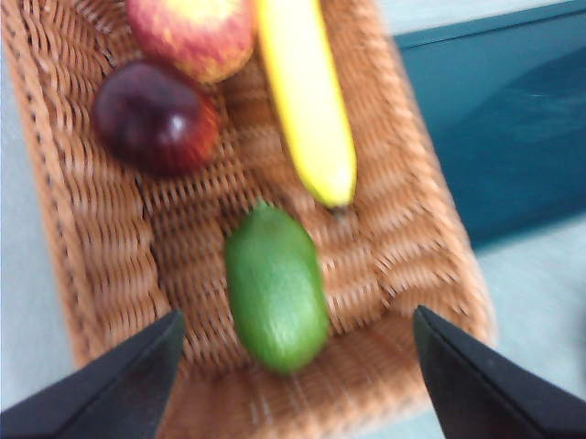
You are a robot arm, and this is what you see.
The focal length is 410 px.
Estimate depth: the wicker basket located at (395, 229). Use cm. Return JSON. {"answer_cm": 24.5}
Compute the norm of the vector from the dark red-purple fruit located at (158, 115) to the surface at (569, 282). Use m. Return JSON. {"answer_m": 0.287}
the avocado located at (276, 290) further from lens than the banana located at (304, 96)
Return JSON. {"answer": false}
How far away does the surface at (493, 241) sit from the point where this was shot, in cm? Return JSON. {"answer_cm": 28.8}
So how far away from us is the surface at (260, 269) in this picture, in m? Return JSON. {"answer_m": 0.204}
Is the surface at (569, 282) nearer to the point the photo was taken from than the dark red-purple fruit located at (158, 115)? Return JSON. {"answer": false}
